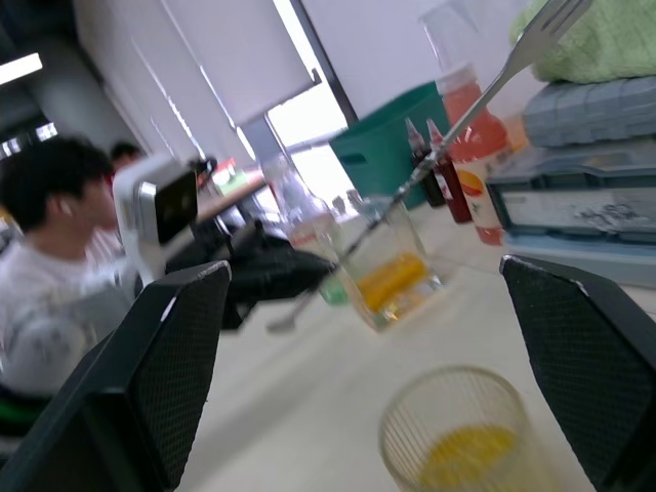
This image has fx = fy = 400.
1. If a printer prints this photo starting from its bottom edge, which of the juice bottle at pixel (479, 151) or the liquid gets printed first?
the liquid
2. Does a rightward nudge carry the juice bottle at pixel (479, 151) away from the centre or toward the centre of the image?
away from the centre
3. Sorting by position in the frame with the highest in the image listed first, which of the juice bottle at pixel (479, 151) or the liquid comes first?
the juice bottle
